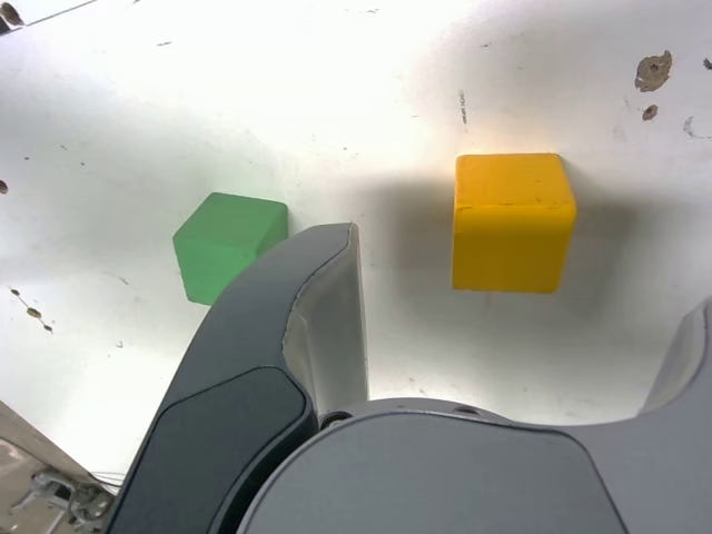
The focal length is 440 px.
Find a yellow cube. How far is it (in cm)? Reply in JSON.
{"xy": [515, 206], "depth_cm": 14.8}
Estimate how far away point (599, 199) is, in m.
0.182
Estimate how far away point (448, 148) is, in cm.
18.1
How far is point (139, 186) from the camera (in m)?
0.225
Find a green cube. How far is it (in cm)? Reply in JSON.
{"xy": [230, 228], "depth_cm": 19.6}
